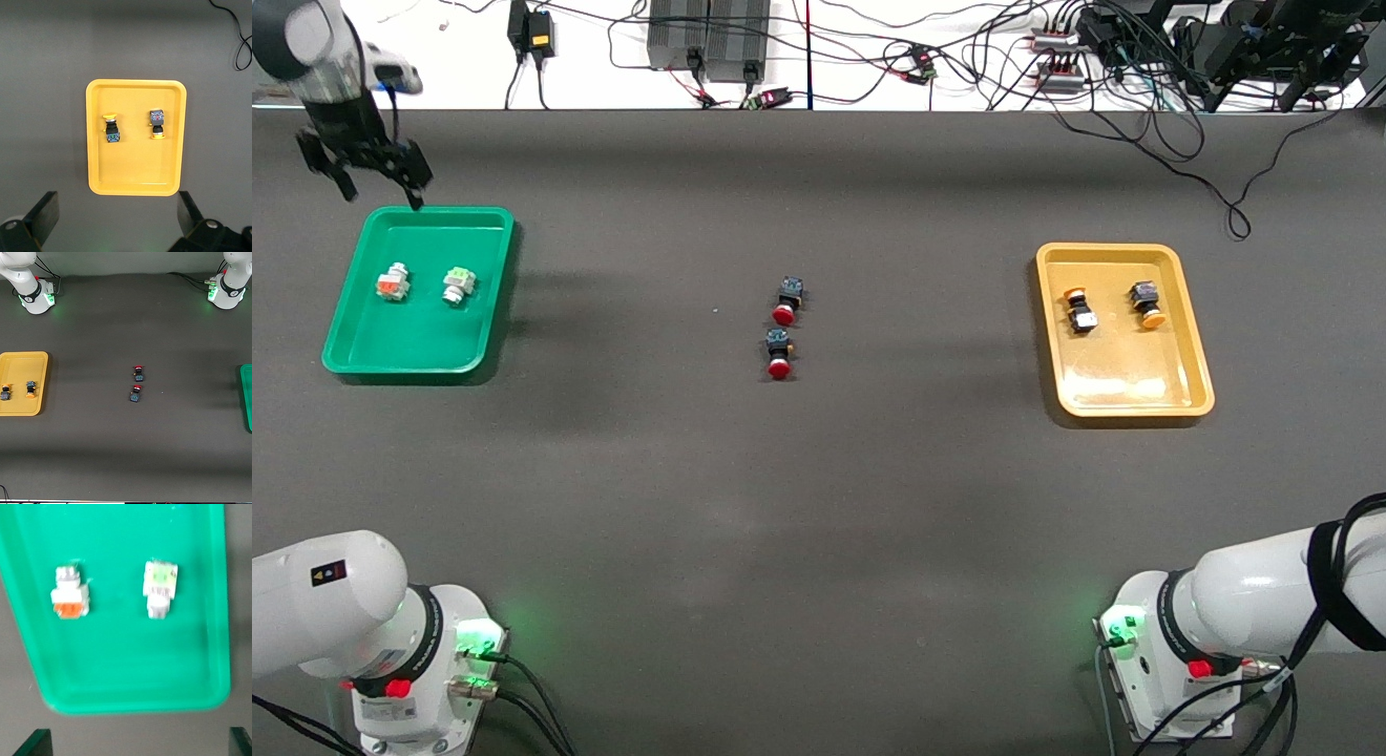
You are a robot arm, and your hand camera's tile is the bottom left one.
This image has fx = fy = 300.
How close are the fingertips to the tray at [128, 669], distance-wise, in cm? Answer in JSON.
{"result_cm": 27.2}
